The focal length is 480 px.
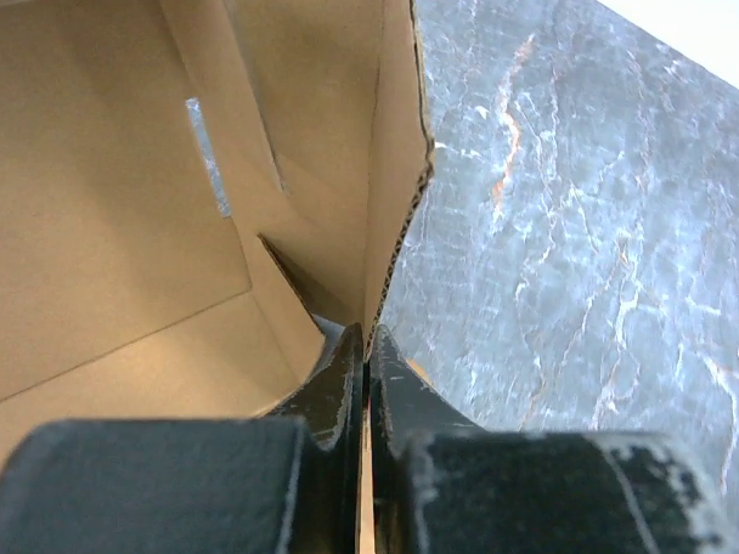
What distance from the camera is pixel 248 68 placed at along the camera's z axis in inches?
5.06

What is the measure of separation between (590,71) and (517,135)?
10.1 cm

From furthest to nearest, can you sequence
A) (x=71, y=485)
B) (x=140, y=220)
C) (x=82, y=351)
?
1. (x=82, y=351)
2. (x=140, y=220)
3. (x=71, y=485)

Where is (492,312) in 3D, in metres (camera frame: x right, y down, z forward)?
(0.069, 0.020, 0.267)

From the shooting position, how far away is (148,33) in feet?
0.456

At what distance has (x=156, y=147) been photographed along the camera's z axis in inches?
6.50

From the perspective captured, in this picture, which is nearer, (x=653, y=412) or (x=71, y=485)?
(x=71, y=485)

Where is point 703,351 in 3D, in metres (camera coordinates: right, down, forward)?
(0.196, 0.044, 0.275)

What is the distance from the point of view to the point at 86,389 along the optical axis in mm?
220

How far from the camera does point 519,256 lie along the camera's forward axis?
0.284 m

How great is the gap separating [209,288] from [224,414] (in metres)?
0.060

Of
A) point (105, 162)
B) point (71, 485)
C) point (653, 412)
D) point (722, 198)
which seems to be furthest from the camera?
point (722, 198)

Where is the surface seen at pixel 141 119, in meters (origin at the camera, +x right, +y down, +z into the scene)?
(-0.075, -0.052, 0.156)

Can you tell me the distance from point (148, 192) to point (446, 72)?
24.4 cm

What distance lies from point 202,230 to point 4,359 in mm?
97

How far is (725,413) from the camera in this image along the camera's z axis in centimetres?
26.1

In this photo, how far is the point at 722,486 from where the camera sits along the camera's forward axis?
0.798 feet

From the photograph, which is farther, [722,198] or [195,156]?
[722,198]

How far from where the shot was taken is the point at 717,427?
10.10 inches

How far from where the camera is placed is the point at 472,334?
0.260 metres

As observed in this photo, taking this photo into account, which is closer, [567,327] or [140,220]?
[140,220]

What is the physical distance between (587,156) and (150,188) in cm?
28.2

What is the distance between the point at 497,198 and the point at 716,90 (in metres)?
0.234
